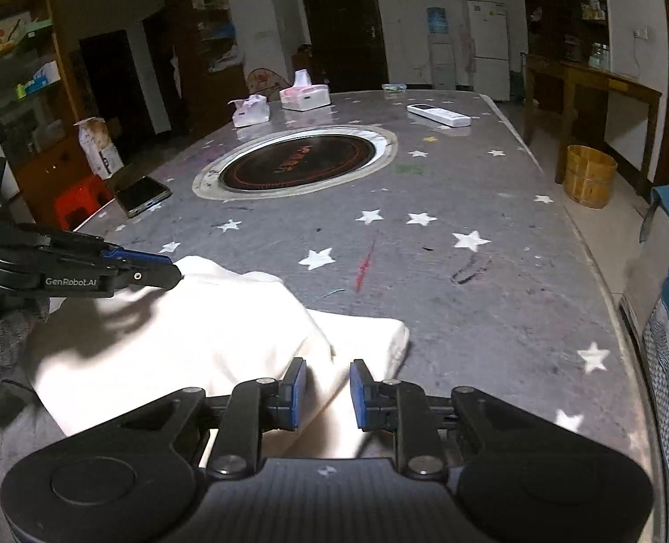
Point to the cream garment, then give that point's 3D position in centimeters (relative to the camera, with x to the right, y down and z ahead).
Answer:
[201, 334], at (-7.6, 3.6, 18.0)

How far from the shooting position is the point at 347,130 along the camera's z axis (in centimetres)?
56.9

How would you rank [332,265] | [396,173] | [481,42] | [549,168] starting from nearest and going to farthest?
[332,265], [396,173], [549,168], [481,42]

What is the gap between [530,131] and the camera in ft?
7.39

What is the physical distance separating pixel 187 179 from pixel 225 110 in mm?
3711

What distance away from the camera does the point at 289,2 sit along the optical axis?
3.39 meters

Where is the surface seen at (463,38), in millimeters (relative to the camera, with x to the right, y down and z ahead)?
(1719, -3104, 3408)

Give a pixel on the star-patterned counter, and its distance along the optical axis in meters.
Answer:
(484, 289), 0.213 meters

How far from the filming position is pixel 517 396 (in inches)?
5.82

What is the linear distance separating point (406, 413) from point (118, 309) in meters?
0.22

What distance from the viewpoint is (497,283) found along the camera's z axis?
21.4 centimetres

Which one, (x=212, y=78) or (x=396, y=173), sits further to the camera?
(x=212, y=78)

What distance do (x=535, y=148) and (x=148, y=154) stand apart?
446.8 centimetres

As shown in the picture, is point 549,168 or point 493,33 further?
point 493,33

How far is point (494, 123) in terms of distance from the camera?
0.53m

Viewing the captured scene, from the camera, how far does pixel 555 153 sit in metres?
2.12

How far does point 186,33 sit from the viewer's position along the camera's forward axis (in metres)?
2.78

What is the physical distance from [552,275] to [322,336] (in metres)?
0.18

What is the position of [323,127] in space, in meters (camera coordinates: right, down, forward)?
(-0.019, -0.280, 0.607)
